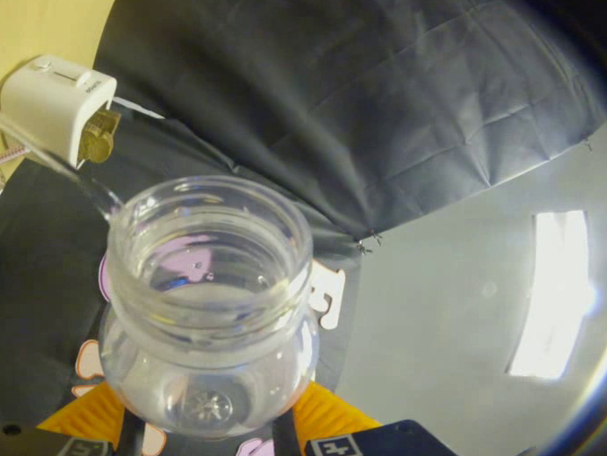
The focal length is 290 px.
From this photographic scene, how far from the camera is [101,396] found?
0.255 feet

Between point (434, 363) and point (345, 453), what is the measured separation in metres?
1.40

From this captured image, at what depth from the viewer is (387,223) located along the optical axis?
1.33 meters

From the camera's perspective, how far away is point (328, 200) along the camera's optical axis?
1194 mm

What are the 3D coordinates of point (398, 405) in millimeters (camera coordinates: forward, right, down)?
(1092, 527, 893)

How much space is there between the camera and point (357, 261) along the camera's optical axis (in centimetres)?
142.1

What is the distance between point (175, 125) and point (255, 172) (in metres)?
0.35

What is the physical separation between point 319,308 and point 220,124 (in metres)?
0.84

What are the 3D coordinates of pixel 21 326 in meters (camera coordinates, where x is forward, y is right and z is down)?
(0.379, -0.589, 0.243)

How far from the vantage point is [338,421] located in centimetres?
8.6

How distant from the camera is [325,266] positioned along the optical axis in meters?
1.22

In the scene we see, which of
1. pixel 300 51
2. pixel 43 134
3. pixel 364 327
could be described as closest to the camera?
pixel 43 134

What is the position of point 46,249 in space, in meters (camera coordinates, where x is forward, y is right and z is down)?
(0.491, -0.588, 0.048)

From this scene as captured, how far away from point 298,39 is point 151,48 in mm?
404

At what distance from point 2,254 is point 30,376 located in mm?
341

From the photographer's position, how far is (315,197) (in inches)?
46.08

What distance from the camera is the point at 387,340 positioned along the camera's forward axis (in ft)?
4.24

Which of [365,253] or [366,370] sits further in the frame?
[365,253]

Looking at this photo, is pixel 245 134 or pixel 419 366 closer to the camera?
pixel 245 134

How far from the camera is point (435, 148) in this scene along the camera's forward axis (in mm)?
944

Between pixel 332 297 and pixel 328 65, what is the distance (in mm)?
961

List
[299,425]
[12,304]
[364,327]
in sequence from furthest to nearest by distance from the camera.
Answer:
[364,327] → [12,304] → [299,425]
